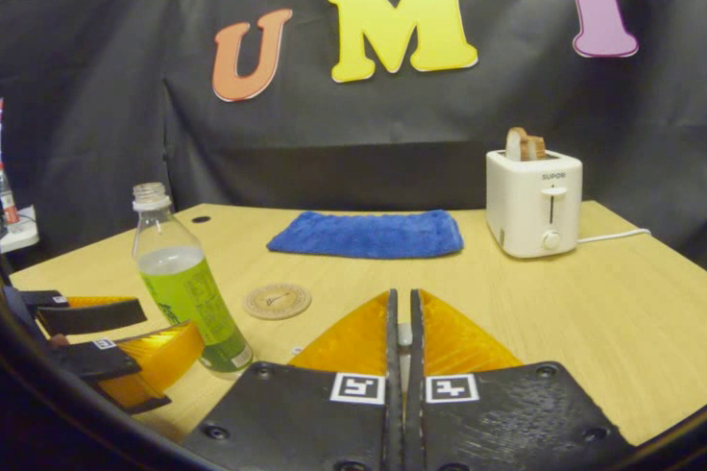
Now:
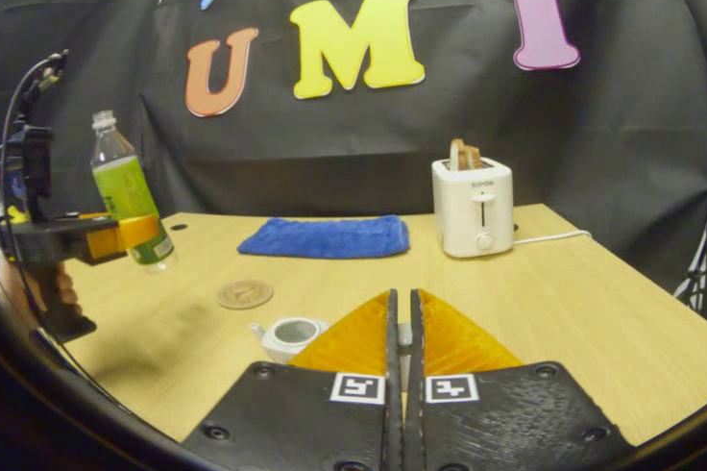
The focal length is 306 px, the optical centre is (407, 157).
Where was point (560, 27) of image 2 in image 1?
[618, 14]
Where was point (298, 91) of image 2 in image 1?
[336, 75]
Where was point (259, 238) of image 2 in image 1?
[292, 234]
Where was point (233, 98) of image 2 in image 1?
[265, 82]
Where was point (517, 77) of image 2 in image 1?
[575, 64]
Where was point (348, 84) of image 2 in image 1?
[392, 67]
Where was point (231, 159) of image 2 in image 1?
[261, 146]
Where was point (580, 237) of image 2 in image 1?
[642, 236]
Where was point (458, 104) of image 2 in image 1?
[514, 90]
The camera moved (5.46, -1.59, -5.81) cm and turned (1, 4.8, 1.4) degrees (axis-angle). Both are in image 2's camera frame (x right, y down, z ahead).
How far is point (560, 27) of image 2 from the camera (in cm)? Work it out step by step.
Same point in image 1: (618, 14)
Lens distortion: too large to triangulate
Depth by eye ≈ 57.6 cm
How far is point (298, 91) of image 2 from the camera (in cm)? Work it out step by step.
Same point in image 1: (336, 75)
Lens distortion: too large to triangulate
Depth by eye ≈ 77.1 cm
